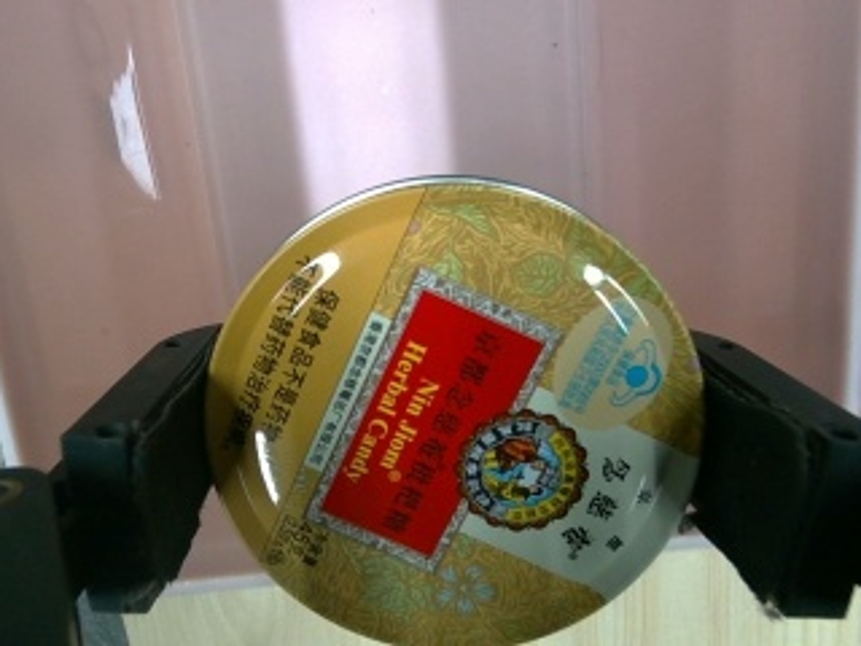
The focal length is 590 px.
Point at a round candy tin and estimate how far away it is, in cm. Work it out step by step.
Position in the image: (456, 410)
Edges: (208, 410), (700, 410)
Apparent span = 700 - 208 = 492 px
Actual span ≈ 6.2 cm
Depth = focal length · actual span / apparent span = 590 · 6.2 / 492 = 7.4 cm
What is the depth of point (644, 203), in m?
0.216
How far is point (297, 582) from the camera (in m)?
0.077
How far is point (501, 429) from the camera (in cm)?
7.2
